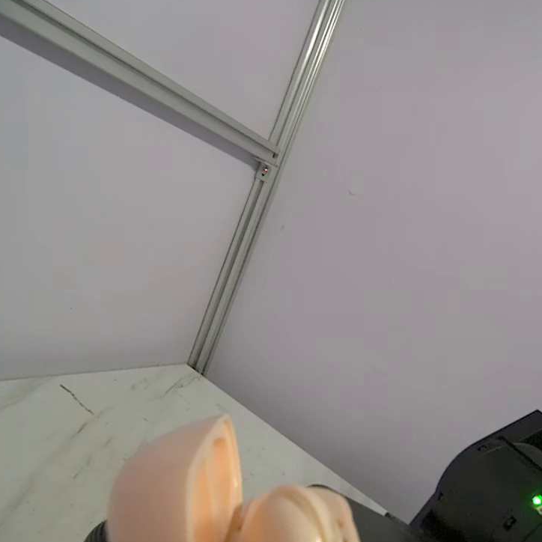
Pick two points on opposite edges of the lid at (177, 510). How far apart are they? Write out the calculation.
Physical size ≈ 1.9 cm
Endpoints: (110, 498), (231, 521)
Size in the image = √((231 - 110)² + (521 - 498)²) = 123 px
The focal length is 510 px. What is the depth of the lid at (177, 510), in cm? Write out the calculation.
Depth = focal length × physical size / size in the image = 510 × 1.9 / 123 = 7.9 cm
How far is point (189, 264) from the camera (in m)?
0.861
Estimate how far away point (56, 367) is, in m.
0.723
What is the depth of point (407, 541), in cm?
21.9
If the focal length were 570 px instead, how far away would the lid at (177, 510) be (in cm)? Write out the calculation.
Depth = focal length × physical size / size in the image = 570 × 1.9 / 123 = 8.8 cm
